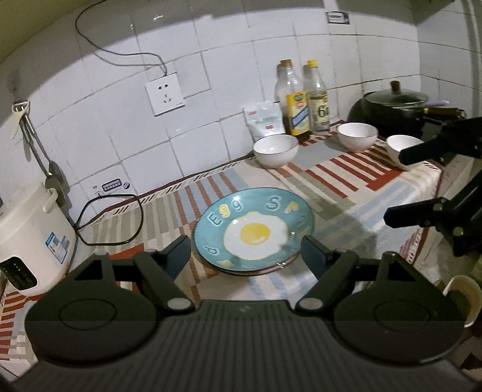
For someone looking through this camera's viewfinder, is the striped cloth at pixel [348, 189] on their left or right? right
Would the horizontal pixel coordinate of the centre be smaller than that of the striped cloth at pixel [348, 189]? yes
